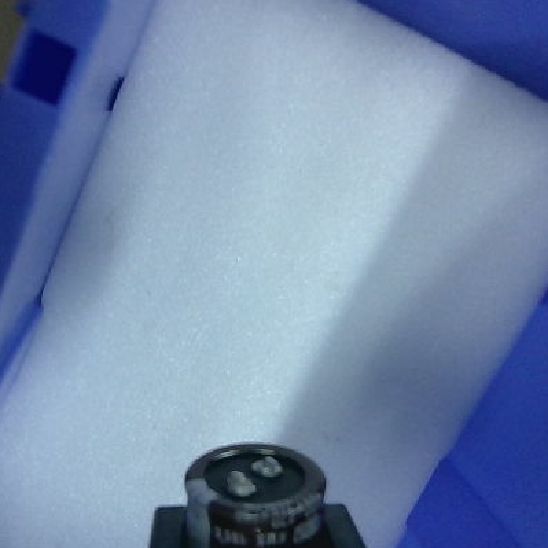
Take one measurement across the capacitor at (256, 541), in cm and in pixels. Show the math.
Real span: about 2.8 cm
Edge pixels: (188, 541), (319, 541)
Span in the image = 319 - 188 = 131 px
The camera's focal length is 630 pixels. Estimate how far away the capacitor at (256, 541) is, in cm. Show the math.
Distance = focal length * real span / span in the image = 630 * 2.8 / 131 = 13.5 cm
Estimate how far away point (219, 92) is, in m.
0.232
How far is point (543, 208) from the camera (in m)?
0.255
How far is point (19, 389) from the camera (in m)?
0.261
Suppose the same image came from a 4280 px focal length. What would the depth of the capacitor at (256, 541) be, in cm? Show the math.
Distance = focal length * real span / span in the image = 4280 * 2.8 / 131 = 91.5 cm
